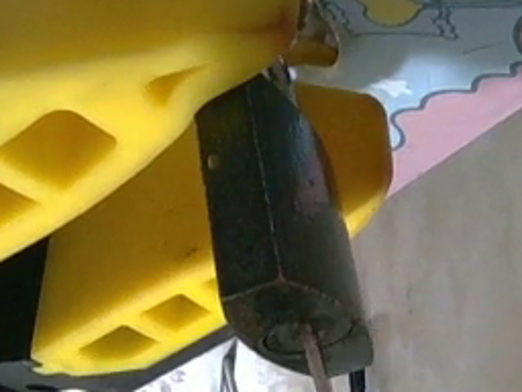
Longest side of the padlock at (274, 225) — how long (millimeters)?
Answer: Looks like 36mm.
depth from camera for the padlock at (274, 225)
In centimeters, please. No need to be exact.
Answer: Around 9cm.
